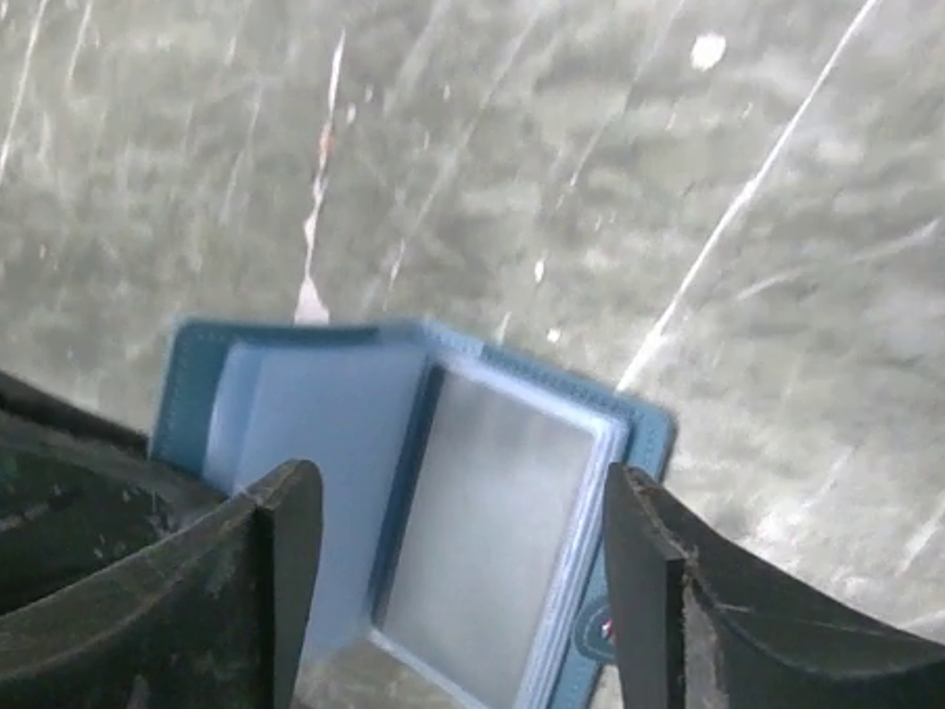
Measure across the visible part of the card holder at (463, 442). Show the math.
Actual span ≈ 10.5 cm
Edge pixels: (335, 651), (448, 331)
Span in the image = √((448 − 335)² + (651 − 331)²) = 339 px
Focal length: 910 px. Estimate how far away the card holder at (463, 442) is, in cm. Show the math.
Depth = focal length × actual span ÷ span in the image = 910 × 10.5 ÷ 339 = 28.2 cm
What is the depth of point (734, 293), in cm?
21.5
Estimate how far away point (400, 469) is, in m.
0.265
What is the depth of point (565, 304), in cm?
24.0
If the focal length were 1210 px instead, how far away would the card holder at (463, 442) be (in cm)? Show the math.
Depth = focal length × actual span ÷ span in the image = 1210 × 10.5 ÷ 339 = 37.5 cm
